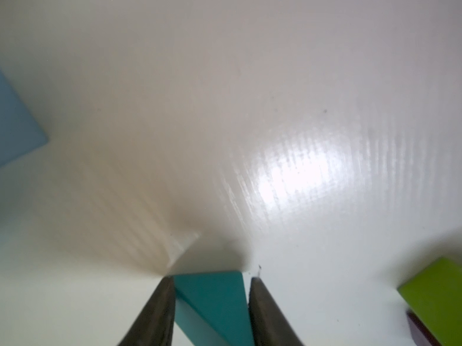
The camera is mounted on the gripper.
Query: In a straight line, how far is the teal block near (223, 309) from the fingertips? Answer in centimeters. Just the number.
Result: 1.6
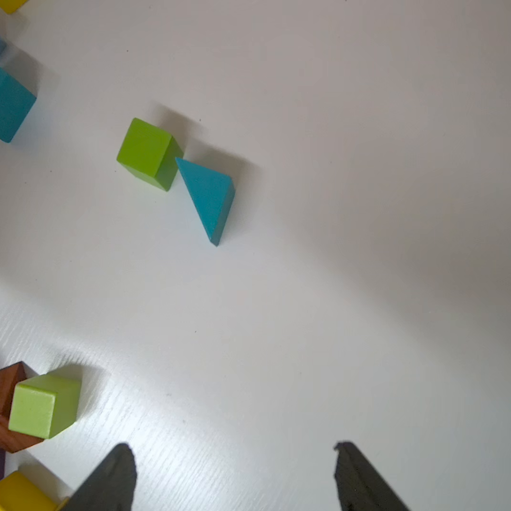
Query: In a straight line, how far is the green cube near (150, 151) from the fingertips? Answer in centimeters. Just the number.
Result: 18.3
